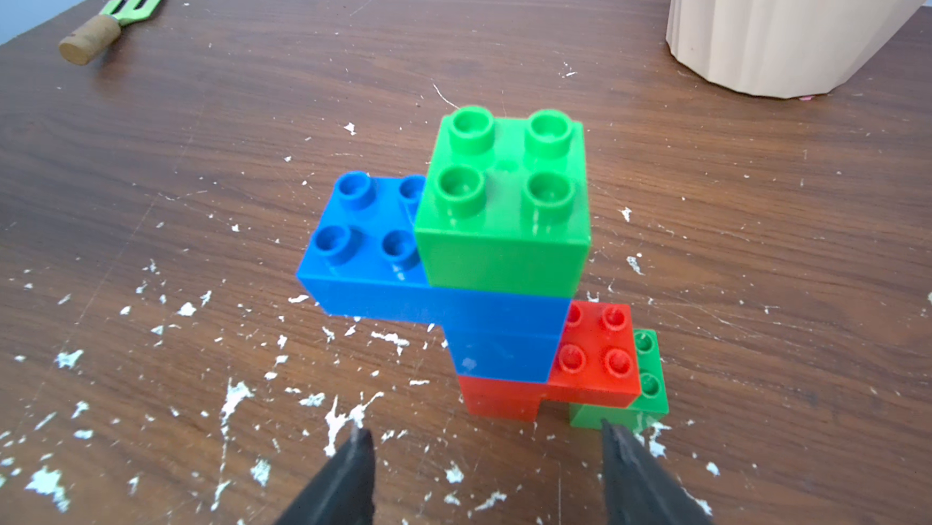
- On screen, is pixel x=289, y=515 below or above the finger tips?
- below
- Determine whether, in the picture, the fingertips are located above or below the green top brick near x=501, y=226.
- below
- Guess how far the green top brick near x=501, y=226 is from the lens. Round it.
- 3 in
